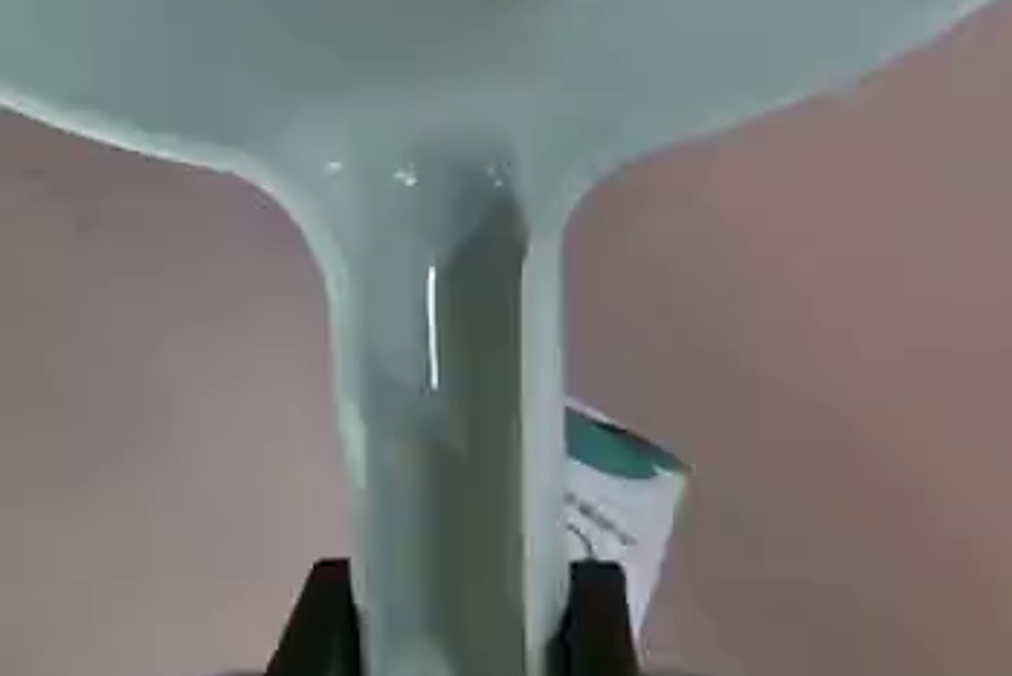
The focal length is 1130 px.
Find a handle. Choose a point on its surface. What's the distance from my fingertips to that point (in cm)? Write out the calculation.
Where the fingertips would meet: pixel (475, 607), depth ~ 15.6 cm
Handle: pixel (439, 274), depth ~ 14.6 cm
Ahead = object depth - fingertip depth = 14.6 - 15.6 = -1.0 cm
Right of the fingertips ~ -0.4 cm
Down from the fingertips ~ -4.7 cm
Total distance = sqrt(ahead**2 + right**2 + down**2) = sqrt((-1.0)**2 + (-0.4)**2 + (-4.7)**2) = 4.8 cm
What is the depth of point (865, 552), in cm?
47.5
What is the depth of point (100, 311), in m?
0.507
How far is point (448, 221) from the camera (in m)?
0.147
